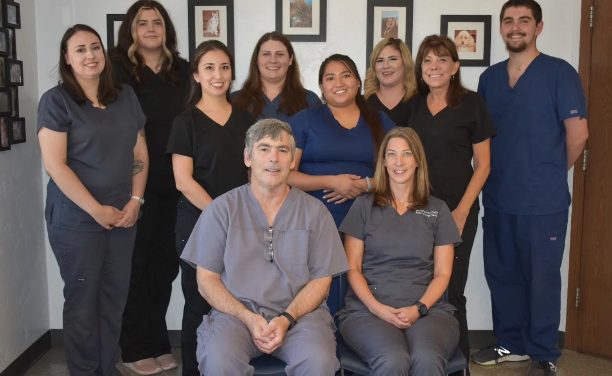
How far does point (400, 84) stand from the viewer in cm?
297

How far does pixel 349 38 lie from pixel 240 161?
1301 millimetres

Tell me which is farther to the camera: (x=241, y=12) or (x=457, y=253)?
(x=241, y=12)

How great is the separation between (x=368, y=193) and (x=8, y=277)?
1896 mm

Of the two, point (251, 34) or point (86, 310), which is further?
point (251, 34)

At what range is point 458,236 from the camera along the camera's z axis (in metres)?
2.28

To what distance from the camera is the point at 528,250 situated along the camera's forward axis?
288cm

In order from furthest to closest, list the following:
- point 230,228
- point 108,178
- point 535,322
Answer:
point 535,322 > point 108,178 > point 230,228

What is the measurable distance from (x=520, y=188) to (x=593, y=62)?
3.01 feet

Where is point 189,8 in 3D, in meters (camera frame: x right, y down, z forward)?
(-0.68, -1.05, 3.26)

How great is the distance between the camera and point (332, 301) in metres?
2.54

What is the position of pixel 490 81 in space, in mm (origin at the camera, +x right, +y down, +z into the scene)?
(1002, -577, 3020)

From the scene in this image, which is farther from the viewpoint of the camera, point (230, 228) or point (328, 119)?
point (328, 119)

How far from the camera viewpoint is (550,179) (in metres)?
2.84

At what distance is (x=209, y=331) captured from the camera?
1.96 m

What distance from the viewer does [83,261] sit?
2412mm

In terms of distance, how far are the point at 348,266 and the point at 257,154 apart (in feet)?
1.81

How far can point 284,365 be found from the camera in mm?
1936

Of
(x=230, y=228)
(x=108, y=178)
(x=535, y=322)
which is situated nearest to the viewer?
(x=230, y=228)

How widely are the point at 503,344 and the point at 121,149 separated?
2.31 meters

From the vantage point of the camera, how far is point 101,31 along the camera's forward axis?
327 cm

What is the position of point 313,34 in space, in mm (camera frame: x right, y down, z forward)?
(43, -921, 3332)

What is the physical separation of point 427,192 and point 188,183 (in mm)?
1019
